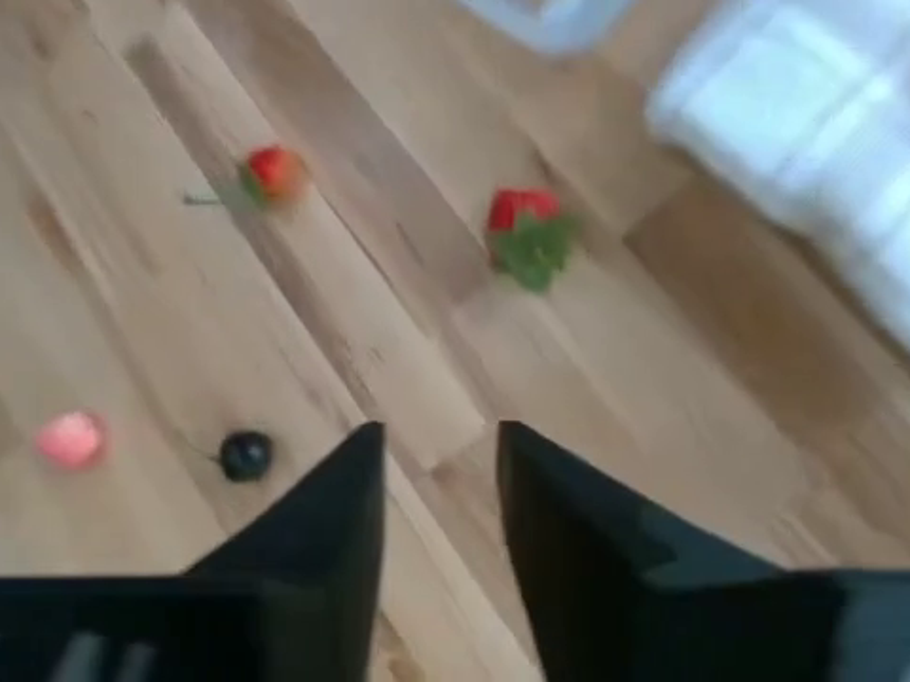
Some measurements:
Q1. If the dark berry were pushed directly away from the centre of the photo, which way would it move in the image, left or right?
A1. Left.

Q2. To centre the towel at (852, 131) in a zoomed-in view, which direction should the image itself be dragged, left or right?
A2. Left.

